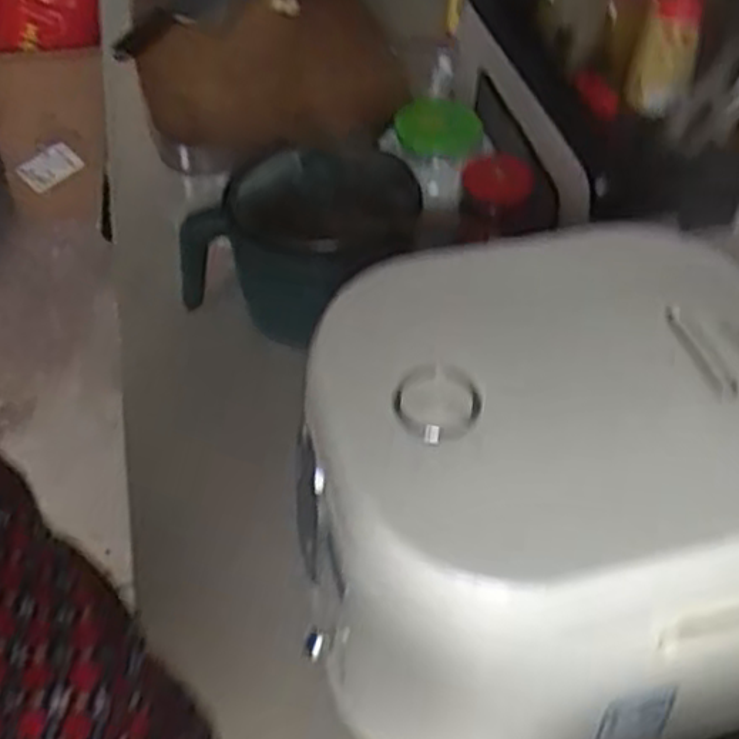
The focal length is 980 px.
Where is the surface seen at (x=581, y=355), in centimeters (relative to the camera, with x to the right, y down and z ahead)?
(12.3, -0.9, 56.5)

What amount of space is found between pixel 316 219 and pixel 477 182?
0.150 meters

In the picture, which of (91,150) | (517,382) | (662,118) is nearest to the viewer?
(517,382)

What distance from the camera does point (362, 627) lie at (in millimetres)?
554

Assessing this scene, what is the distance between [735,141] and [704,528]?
1.283 ft

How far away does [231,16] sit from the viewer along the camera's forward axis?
1253 millimetres

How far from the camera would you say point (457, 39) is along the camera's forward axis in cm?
102.3

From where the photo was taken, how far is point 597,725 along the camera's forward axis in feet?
1.786

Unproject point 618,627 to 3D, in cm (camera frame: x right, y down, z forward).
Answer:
(12.3, 12.6, 48.9)

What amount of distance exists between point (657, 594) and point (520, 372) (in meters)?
0.141

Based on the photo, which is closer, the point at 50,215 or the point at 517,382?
the point at 517,382

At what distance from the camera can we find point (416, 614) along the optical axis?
495 mm

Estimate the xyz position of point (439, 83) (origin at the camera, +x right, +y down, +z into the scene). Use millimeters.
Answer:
(81, -331, 1106)

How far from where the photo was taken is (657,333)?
22.79 inches

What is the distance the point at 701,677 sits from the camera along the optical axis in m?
0.537

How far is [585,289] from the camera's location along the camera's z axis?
1.962 ft

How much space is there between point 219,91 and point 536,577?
799 mm

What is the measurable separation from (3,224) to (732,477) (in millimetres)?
2042

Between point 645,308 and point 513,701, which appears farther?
point 645,308

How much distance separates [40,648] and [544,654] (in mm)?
247

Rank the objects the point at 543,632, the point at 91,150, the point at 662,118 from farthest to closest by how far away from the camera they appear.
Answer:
1. the point at 91,150
2. the point at 662,118
3. the point at 543,632

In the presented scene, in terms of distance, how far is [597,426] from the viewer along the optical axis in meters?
0.528

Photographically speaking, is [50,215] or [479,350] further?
[50,215]
